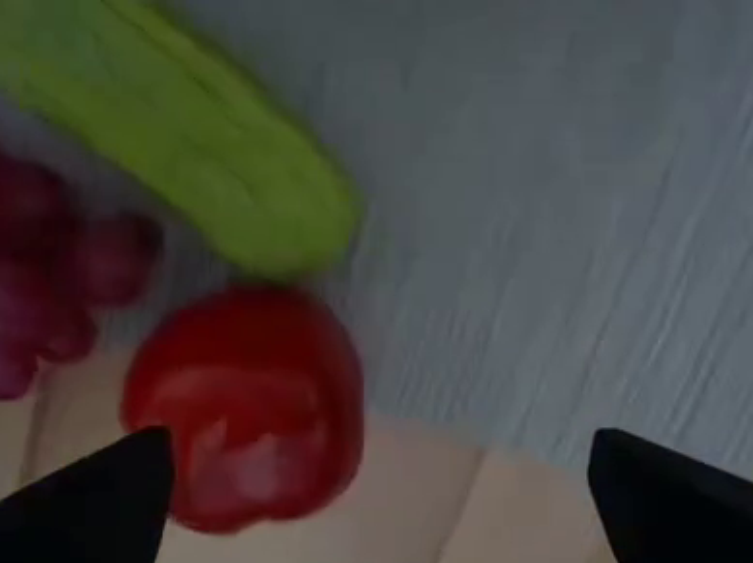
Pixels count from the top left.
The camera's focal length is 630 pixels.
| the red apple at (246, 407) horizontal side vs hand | left |
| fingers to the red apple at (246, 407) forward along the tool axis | 3.8 centimeters |
